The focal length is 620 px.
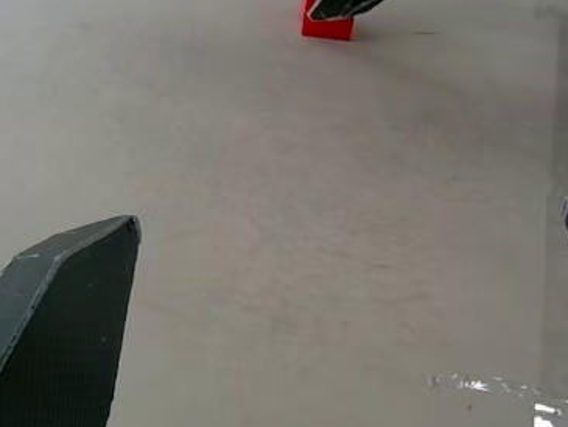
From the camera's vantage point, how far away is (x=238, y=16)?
1.242 ft

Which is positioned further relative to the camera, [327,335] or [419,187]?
[419,187]

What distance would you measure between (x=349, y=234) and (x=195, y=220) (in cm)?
6.2

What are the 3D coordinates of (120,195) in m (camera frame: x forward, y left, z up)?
(0.251, 0.066, 0.007)

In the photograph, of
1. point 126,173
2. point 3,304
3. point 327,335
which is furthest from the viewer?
point 126,173

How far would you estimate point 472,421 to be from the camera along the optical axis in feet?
0.64

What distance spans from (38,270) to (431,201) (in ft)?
0.72

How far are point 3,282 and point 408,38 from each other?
354 mm

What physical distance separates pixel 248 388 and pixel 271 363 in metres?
0.01

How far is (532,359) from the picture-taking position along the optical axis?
216 millimetres

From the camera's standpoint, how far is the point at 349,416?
0.19m

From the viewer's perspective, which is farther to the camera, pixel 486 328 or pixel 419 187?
pixel 419 187

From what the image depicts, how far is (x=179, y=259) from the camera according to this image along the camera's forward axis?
23.0cm

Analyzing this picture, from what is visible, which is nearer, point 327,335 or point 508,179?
point 327,335

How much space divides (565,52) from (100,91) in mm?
304

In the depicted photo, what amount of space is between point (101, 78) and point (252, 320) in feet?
0.55

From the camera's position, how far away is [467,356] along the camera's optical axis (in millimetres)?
213

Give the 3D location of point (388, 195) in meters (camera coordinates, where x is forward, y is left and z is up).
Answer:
(0.271, -0.046, 0.008)

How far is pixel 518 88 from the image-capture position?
359 millimetres

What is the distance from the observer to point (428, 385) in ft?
0.67

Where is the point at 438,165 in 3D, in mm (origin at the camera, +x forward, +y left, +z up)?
(292, -74, 23)

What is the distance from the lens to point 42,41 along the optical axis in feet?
1.10

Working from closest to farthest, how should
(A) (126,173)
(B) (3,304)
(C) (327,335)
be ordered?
(B) (3,304), (C) (327,335), (A) (126,173)
